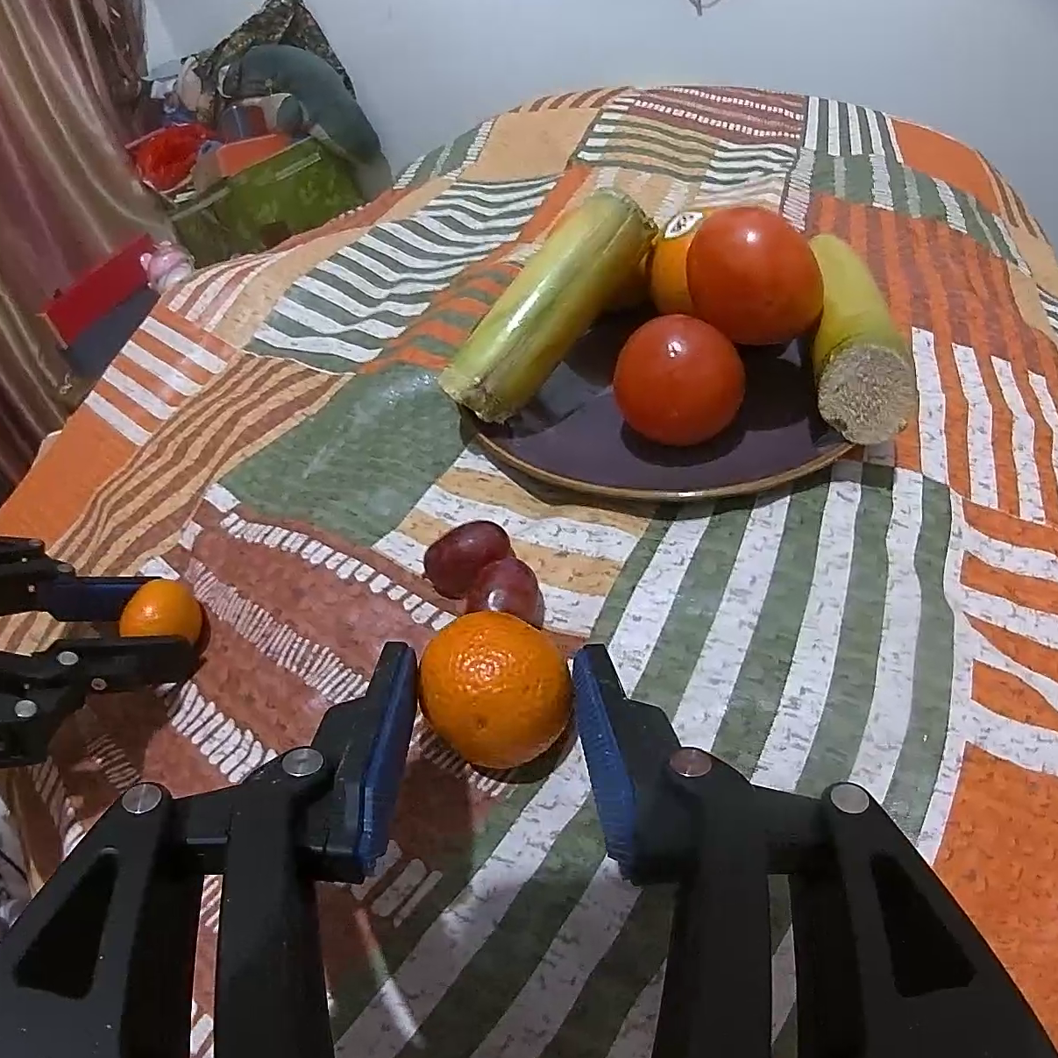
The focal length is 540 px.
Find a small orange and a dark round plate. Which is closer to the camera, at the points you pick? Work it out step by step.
Small orange: pixel (493, 678), depth ≈ 11.0 cm
Dark round plate: pixel (571, 437), depth ≈ 20.2 cm
Compare the depths: 11.0 < 20.2
Closer to the camera: small orange
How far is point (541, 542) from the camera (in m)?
0.173
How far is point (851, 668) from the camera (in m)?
0.114
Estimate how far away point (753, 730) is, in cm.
11.3
